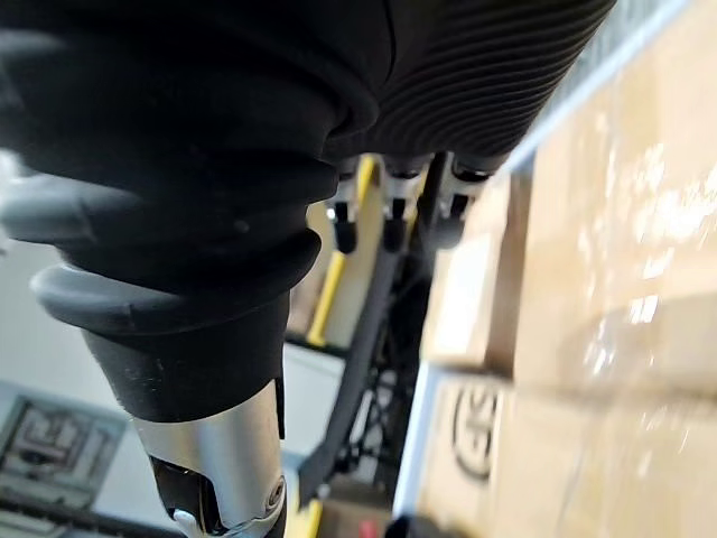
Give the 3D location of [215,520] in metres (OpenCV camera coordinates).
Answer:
(-0.040, 0.071, 0.101)

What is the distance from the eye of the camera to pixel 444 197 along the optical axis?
12.6 centimetres

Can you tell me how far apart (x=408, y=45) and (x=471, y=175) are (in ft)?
0.22

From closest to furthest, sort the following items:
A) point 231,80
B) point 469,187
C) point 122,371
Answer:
point 231,80
point 122,371
point 469,187

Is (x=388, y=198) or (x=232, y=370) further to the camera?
(x=388, y=198)

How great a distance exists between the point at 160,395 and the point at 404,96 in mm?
79

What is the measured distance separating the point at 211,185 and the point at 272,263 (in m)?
0.02

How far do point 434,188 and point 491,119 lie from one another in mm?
67

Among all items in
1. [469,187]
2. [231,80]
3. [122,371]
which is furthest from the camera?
[469,187]

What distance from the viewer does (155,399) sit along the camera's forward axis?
7.1 cm

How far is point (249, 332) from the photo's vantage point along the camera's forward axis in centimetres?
7.0

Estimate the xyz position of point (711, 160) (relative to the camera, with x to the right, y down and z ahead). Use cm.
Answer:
(19.4, -6.5, 17.7)

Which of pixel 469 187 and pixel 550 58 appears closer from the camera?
pixel 550 58

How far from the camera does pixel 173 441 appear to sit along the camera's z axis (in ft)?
0.26

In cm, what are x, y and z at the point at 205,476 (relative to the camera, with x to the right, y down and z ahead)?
(-3.9, 5.2, 9.0)

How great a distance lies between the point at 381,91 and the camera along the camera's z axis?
64mm

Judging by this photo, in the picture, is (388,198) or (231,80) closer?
(231,80)

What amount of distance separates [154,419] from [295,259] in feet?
0.16

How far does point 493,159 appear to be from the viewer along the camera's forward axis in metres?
0.10

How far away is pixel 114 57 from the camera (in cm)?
3.7

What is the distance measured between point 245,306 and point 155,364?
0.02 metres

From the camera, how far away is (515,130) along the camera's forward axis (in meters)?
0.08

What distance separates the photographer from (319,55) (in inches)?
1.81
